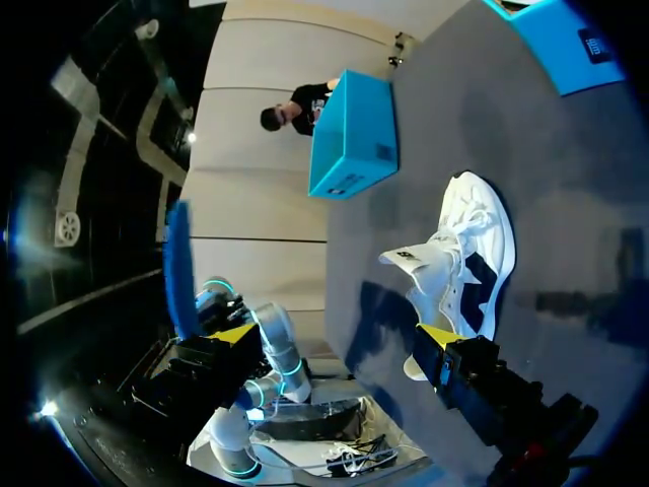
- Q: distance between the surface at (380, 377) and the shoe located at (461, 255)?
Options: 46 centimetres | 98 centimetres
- 46 centimetres
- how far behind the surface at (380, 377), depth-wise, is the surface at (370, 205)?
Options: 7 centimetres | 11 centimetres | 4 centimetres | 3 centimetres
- 11 centimetres
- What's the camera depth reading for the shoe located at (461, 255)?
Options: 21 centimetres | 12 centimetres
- 21 centimetres
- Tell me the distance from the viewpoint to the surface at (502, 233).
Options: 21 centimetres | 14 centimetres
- 21 centimetres
